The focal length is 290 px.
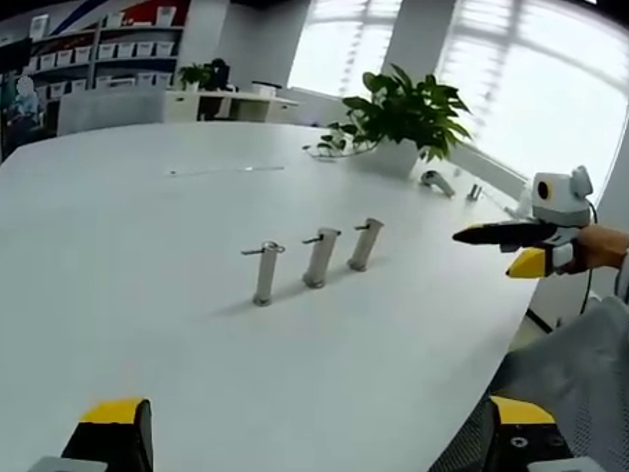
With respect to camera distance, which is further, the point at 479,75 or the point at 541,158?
the point at 479,75

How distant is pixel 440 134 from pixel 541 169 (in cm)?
167.9

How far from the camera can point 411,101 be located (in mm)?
800

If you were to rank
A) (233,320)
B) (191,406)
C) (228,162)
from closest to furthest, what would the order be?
(191,406), (233,320), (228,162)

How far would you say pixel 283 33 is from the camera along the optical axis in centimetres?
390.0

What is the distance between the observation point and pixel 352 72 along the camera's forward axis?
3.11m

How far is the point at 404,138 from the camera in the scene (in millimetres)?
804

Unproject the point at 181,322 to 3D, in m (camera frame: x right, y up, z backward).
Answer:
(-0.115, -0.072, -0.226)

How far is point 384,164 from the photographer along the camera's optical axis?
35.46 inches

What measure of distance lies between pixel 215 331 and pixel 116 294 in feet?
0.36

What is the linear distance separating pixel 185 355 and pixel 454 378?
24.9cm

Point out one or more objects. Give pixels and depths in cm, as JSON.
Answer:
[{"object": "pins", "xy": [320, 256], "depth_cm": 29.7}]

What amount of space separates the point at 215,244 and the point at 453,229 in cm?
50.9

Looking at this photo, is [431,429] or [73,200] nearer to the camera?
[431,429]

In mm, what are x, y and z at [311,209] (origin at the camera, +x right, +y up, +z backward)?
(-6, 46, -494)

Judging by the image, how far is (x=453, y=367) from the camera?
25.1 centimetres

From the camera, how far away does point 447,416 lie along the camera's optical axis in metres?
0.20

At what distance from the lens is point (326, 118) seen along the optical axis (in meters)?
3.47
